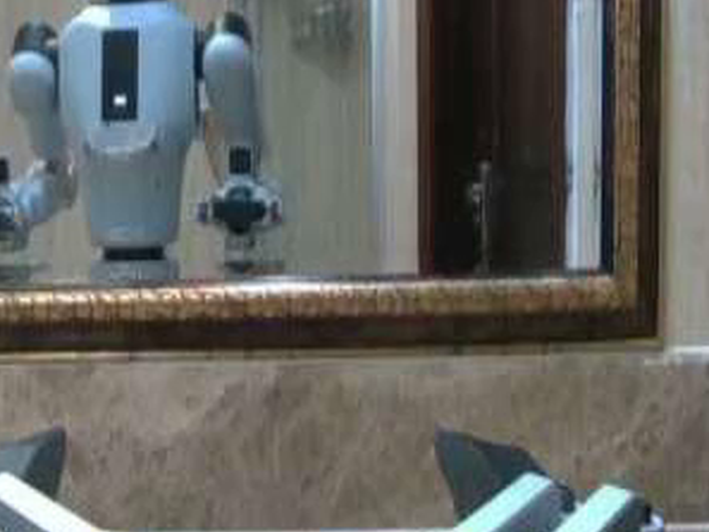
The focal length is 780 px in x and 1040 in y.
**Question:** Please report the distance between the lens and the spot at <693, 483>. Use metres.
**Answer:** 0.796 metres.

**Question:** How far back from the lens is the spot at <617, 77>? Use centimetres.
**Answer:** 74.4 centimetres.

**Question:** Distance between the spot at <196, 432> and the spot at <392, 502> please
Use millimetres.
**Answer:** 188 millimetres.

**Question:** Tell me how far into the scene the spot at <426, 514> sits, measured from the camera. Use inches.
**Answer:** 29.8 inches.

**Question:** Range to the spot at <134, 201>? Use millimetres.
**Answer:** 1528 millimetres.

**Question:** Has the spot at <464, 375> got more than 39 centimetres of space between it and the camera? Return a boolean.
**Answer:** True

